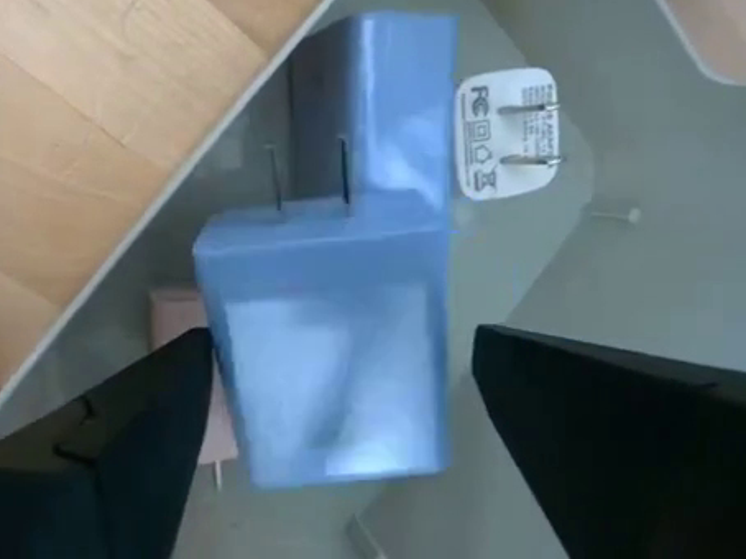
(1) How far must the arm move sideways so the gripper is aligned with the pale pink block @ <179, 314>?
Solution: Maybe 0.043 meters left.
